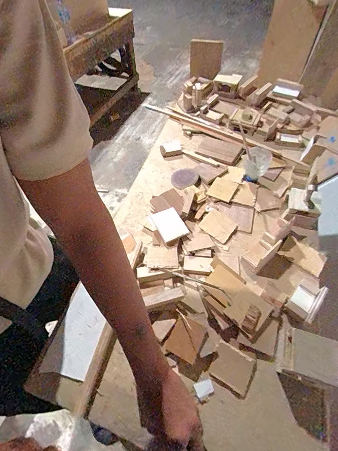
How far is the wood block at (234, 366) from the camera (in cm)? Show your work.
Edge pixels: (211, 363), (250, 385)
Physical size: about 8.4 cm
Size in the image = sqrt((250 - 211)^2 + (385 - 363)^2) = 45 px
Focal length: about 230 px
Distance from the camera = focal length * physical size / size in the image = 230 * 8.4 / 45 = 42.9 cm
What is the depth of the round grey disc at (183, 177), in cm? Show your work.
Edge pixels: (170, 178), (199, 178)
Physical size: about 8.8 cm
Size in the image = 199 - 170 = 29 px
Distance from the camera = focal length * physical size / size in the image = 230 * 8.8 / 29 = 69.8 cm
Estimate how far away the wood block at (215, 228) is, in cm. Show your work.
Edge pixels: (204, 216), (231, 236)
Physical size: about 8.9 cm
Size in the image = sqrt((231 - 204)^2 + (236 - 216)^2) = 34 px
Distance from the camera = focal length * physical size / size in the image = 230 * 8.9 / 34 = 60.2 cm
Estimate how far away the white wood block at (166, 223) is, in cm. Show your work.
Edge pixels: (159, 211), (178, 239)
Physical size: about 8.4 cm
Size in the image = sqrt((178 - 159)^2 + (239 - 211)^2) = 34 px
Distance from the camera = focal length * physical size / size in the image = 230 * 8.4 / 34 = 56.8 cm
